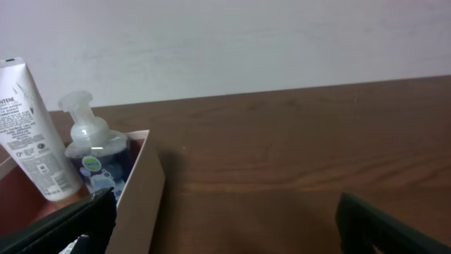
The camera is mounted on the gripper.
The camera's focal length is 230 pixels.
Centering the tool tip on the box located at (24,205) calls for a sideways translation of 27.7 cm to the left.
In the pointing direction, the distance still to close between the jaws and the box is 16.6 cm.
